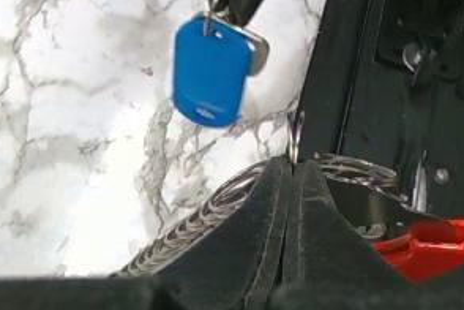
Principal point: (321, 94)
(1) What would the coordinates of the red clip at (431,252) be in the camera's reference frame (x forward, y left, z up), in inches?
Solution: [7.7, -1.4, -2.0]
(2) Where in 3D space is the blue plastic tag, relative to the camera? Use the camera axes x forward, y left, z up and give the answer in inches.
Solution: [6.7, 1.2, 0.4]
